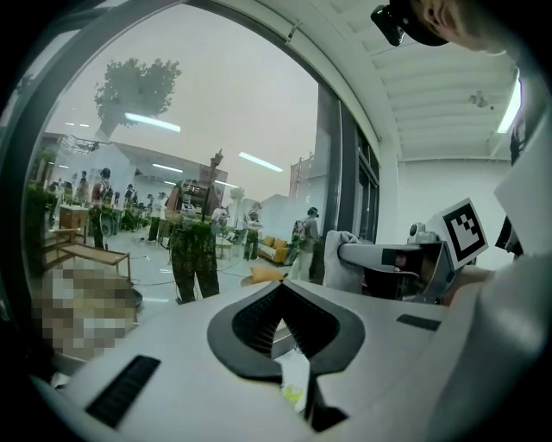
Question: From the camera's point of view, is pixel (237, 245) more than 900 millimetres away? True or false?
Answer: False

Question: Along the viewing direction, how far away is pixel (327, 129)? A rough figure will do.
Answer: Approximately 1071 millimetres

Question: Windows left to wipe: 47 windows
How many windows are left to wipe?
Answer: 47 windows

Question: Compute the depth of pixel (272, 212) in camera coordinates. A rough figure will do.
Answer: Approximately 803 millimetres

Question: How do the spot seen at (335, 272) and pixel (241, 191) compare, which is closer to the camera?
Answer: The spot seen at (335, 272)

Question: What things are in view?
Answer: A black-tipped gripper, a large window, a tree, people, a wooden bench, a yellow sofa, ceiling lights and a square marker are in view.

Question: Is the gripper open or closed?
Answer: Closed, or nearly so, at the tips.

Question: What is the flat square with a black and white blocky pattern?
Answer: It is a printed fiducial marker.

